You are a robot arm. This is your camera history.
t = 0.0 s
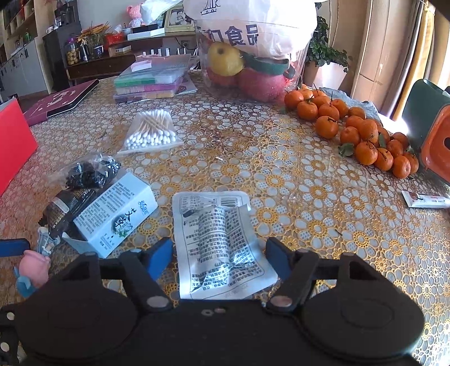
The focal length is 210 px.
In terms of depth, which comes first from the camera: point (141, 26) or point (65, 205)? point (65, 205)
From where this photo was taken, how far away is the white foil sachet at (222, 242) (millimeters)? 150
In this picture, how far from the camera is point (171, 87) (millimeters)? 343
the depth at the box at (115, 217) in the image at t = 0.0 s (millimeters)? 148
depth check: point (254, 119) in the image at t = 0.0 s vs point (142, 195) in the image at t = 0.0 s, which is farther point (254, 119) in the image at t = 0.0 s
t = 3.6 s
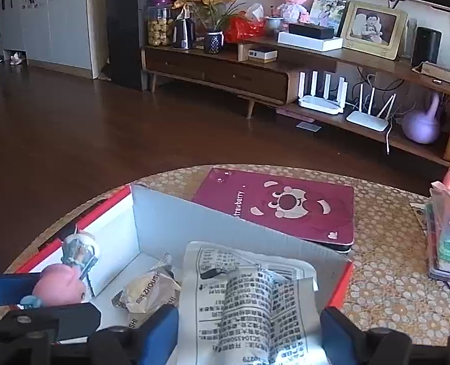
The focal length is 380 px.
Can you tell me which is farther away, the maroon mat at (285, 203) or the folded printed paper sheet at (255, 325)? maroon mat
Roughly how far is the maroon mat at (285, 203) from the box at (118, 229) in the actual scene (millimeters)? 258
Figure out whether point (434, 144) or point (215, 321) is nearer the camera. point (215, 321)
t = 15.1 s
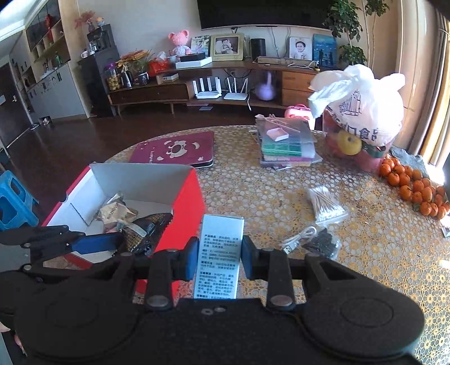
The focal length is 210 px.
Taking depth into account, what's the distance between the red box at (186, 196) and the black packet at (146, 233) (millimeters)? 165
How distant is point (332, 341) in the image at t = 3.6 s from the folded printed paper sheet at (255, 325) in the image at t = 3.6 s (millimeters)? 33
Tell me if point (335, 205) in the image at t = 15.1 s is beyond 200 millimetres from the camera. yes
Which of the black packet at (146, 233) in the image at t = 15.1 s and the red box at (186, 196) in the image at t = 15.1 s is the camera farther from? red box
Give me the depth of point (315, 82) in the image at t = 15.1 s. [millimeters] 434
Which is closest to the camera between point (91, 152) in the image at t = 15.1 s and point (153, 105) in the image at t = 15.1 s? point (91, 152) in the image at t = 15.1 s
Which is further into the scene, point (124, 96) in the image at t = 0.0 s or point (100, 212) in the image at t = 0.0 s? point (124, 96) in the image at t = 0.0 s
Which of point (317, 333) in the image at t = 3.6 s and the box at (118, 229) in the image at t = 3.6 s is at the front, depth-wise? point (317, 333) in the image at t = 3.6 s
